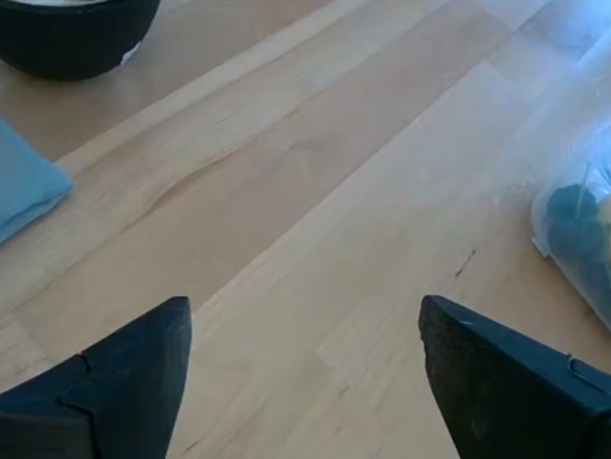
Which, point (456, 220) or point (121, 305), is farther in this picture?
point (456, 220)

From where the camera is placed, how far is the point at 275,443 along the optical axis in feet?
0.62

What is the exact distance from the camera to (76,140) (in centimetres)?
21.9

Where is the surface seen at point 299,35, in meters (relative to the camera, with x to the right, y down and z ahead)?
(-0.005, -0.124, 0.304)

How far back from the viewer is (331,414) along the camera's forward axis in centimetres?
20.4

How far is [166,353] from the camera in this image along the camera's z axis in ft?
0.28

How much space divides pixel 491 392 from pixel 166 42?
255 mm

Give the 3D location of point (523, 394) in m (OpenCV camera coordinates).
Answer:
(0.031, 0.024, 0.070)

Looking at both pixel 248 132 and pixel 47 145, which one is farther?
pixel 248 132

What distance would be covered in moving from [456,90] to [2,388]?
31.1 cm

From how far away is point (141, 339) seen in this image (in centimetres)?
8.1

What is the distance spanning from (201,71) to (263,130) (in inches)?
1.97

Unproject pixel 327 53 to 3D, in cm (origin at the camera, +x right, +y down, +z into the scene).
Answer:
(1.3, -11.3, 30.5)

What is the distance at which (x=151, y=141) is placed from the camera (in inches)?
9.18

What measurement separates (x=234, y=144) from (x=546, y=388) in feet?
0.68

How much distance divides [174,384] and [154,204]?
141mm

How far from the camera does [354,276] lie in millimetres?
239

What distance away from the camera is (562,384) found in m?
0.07

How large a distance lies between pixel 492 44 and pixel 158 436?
371 mm

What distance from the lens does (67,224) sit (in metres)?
0.20

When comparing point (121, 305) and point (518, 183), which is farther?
point (518, 183)

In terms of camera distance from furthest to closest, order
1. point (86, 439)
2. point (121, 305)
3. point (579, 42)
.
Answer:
1. point (579, 42)
2. point (121, 305)
3. point (86, 439)

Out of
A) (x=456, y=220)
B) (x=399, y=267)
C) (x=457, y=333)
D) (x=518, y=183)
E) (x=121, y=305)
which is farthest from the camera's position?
(x=518, y=183)
